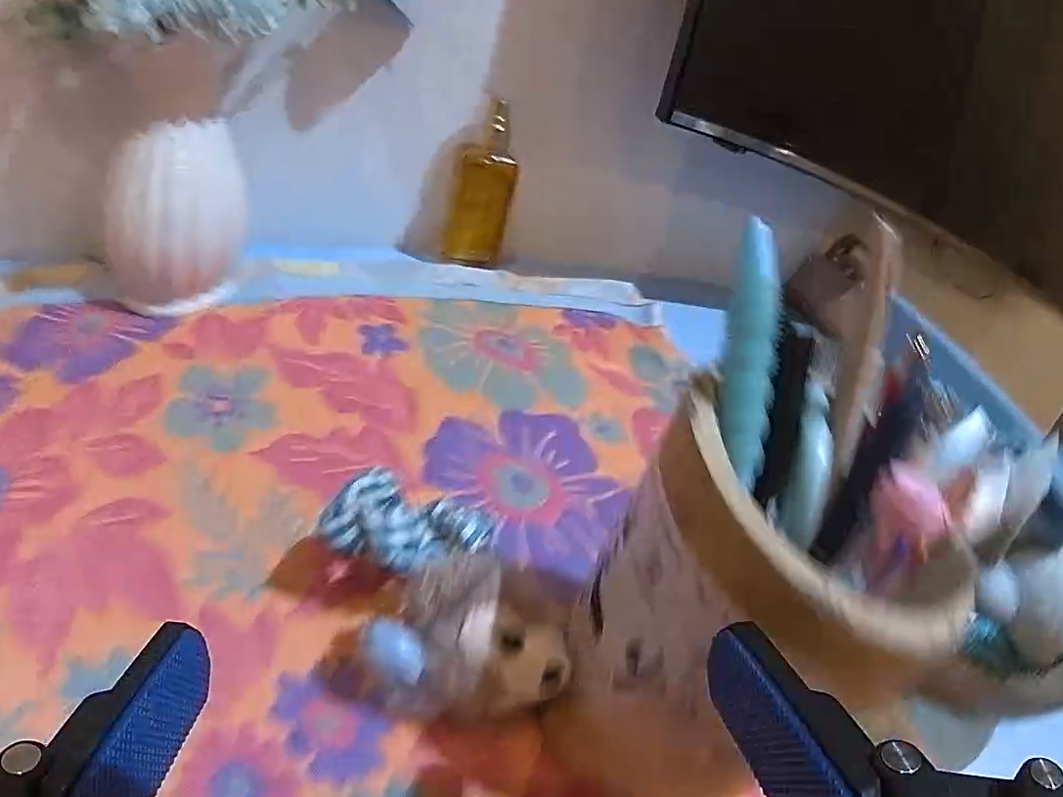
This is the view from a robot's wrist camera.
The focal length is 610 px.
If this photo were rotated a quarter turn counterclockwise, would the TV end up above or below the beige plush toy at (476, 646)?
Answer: Above
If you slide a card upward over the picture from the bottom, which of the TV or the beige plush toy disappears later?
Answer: The TV
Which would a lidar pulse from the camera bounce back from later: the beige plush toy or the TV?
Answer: The TV
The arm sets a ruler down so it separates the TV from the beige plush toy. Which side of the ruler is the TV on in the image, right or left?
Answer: Right
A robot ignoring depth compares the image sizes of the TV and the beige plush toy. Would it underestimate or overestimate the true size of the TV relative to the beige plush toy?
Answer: Underestimate
